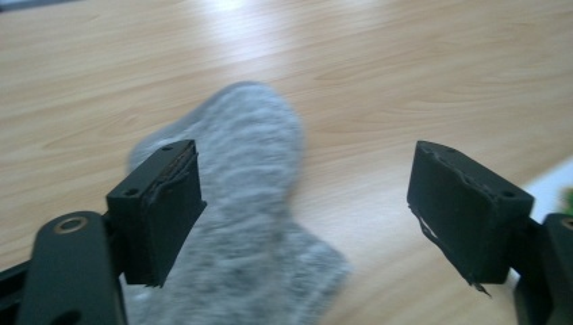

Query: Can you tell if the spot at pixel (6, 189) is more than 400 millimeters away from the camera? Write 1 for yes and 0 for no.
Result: 0
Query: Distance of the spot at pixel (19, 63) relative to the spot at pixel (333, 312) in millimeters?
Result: Close to 332 millimeters.
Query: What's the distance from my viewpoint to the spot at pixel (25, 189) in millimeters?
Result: About 195 millimeters from the camera.
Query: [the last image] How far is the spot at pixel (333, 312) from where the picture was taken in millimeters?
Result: Approximately 158 millimeters.
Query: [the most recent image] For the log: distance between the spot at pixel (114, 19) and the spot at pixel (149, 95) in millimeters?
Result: roughly 127 millimeters
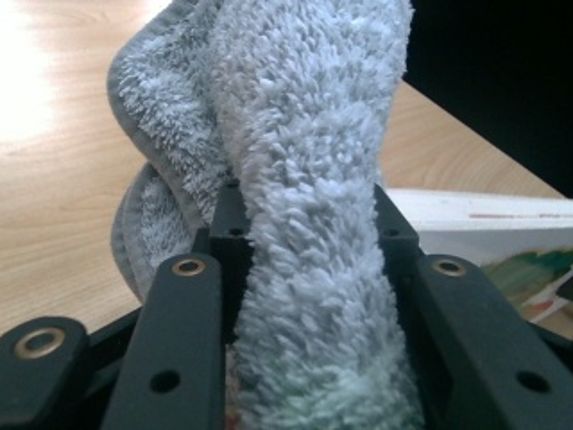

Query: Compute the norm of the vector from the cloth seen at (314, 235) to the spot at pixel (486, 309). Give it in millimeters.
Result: roughly 31 millimeters
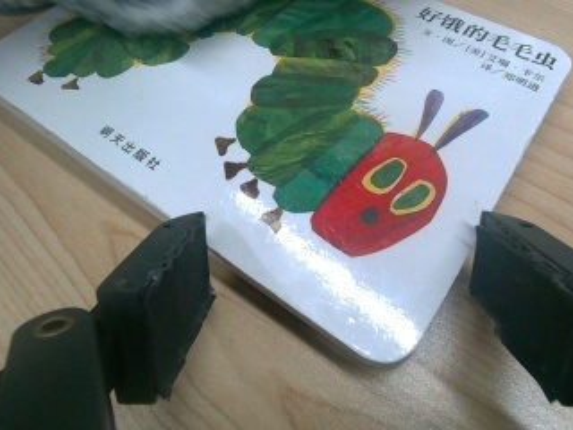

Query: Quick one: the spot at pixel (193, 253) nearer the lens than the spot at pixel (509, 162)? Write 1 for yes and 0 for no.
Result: 1
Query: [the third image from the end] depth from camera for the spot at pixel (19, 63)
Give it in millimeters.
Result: Somewhere near 262 millimeters.
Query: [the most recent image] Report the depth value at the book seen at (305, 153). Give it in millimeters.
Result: 115 millimeters, roughly.
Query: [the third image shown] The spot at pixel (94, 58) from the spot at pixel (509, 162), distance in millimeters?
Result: That's roughly 143 millimeters.
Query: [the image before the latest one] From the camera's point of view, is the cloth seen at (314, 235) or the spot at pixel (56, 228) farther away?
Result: The spot at pixel (56, 228) is further.
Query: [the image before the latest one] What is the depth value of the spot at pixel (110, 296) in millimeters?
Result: Roughly 199 millimeters.
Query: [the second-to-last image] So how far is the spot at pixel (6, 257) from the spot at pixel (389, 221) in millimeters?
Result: ~200 millimeters
